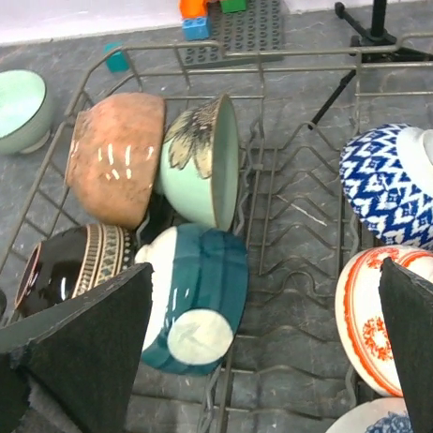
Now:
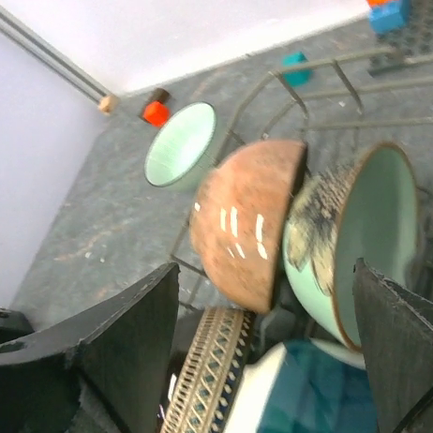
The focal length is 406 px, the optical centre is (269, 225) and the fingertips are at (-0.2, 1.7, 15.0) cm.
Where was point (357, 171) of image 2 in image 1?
[221, 104]
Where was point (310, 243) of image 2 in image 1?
[192, 147]
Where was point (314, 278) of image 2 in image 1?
[195, 170]
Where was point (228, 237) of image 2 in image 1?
[114, 156]
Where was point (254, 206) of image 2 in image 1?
[138, 131]
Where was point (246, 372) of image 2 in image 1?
[143, 252]
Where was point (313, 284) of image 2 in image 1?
[194, 174]
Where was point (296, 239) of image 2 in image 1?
[177, 149]
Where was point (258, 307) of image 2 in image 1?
[134, 217]
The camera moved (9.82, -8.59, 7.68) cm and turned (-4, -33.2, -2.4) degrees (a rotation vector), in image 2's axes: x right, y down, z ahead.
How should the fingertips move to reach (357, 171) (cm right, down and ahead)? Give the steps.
Same point in image 1: (221, 104)
Lens distortion: small
Corrected for the turn = (221, 104) rotated by (4, 33.2, 2.4) degrees = (480, 59)
Shift in x = 480 - 357 = 123 px
Pixels from centre = 480 - 269 = 211 px
Depth = (focal length * move right - pixels from centre * move ahead) / shift = (406 * 9.82 - 211 * 7.68) / 123 = (3986.92 - 1620.48) / 123 = 2366.44 / 123 = 19.2 cm
Right of the camera = (x - centre x) * depth / focal length = (357 - 269) * 19.2 / 406 = 4.2 cm
Down from the camera = (y - centre y) * depth / focal length = (171 - 225) * 19.2 / 406 = -2.6 cm
From the fingertips = (right, down, depth) - fingertips = (4.2, -2.6, 19.2) - (-0.2, 1.7, 15.0) = (4.4, -4.3, 4.2) cm
Between the fingers? no
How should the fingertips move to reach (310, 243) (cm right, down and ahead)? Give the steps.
Same point in image 1: (192, 147)
Lens distortion: small
Corrected for the turn = (192, 147) rotated by (4, 33.2, 2.4) degrees = (442, 112)
Shift in x = 442 - 310 = 132 px
Pixels from centre = 442 - 269 = 173 px
Depth = (focal length * move right - pixels from centre * move ahead) / shift = (406 * 9.82 - 173 * 7.68) / 132 = (3986.92 - 1328.64) / 132 = 2658.28 / 132 = 20.1 cm
Right of the camera = (x - centre x) * depth / focal length = (310 - 269) * 20.1 / 406 = 2.0 cm
Down from the camera = (y - centre y) * depth / focal length = (243 - 225) * 20.1 / 406 = 0.9 cm
From the fingertips = (right, down, depth) - fingertips = (2.0, 0.9, 20.1) - (-0.2, 1.7, 15.0) = (2.2, -0.8, 5.1) cm
Between the fingers? no
